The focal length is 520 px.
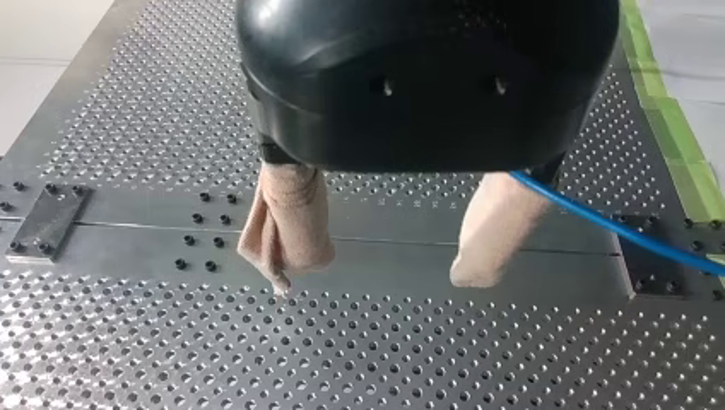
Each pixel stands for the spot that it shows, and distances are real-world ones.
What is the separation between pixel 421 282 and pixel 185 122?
377 millimetres

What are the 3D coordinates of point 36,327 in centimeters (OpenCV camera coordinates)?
(-30.9, 9.9, 48.6)

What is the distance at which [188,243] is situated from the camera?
54.8cm

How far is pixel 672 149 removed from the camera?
25.44 inches

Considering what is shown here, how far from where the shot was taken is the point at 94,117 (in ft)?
2.222

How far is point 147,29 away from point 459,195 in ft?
1.821

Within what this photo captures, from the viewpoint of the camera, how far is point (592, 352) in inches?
18.68

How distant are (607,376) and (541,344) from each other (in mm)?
61

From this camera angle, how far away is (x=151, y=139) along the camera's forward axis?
65.1 cm

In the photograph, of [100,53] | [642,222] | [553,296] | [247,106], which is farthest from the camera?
[100,53]

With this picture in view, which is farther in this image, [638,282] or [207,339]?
[638,282]

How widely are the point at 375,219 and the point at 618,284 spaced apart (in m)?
0.256

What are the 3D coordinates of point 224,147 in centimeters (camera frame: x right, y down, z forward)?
(-17.7, -9.1, 64.2)

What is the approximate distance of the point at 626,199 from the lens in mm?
593

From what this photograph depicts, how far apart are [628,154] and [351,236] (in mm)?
360

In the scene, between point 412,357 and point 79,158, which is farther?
point 79,158

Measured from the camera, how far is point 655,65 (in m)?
0.758

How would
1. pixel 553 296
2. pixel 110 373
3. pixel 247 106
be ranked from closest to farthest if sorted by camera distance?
pixel 110 373, pixel 553 296, pixel 247 106

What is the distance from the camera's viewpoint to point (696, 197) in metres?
0.596

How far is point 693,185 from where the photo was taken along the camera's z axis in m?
0.608

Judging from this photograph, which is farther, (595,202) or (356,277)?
(595,202)

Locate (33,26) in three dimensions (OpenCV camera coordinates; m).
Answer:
(-0.529, -0.308, 0.819)

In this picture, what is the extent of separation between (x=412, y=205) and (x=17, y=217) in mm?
433
